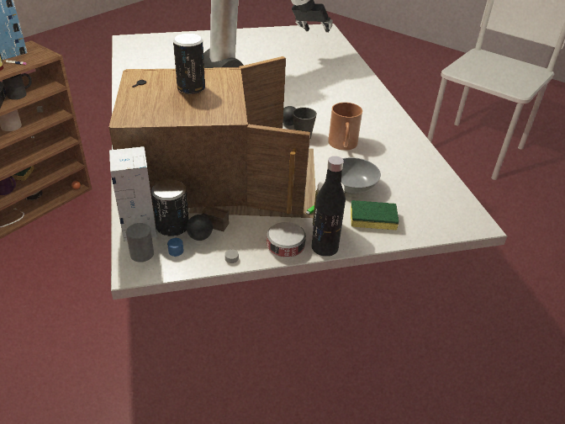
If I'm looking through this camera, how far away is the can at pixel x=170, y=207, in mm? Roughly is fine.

1166 mm.

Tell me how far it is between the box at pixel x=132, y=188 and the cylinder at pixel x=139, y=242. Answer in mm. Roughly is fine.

I'd say 113 mm.

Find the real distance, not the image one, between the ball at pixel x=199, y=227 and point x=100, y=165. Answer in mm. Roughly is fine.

About 1792 mm, straight-line.

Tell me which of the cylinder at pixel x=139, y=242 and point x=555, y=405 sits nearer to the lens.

The cylinder at pixel x=139, y=242 is closer to the camera.

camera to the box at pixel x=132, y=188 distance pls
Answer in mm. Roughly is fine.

1122 mm or so.

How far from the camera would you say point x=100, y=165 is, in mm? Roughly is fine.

Point x=100, y=165 sits about 2782 mm away.

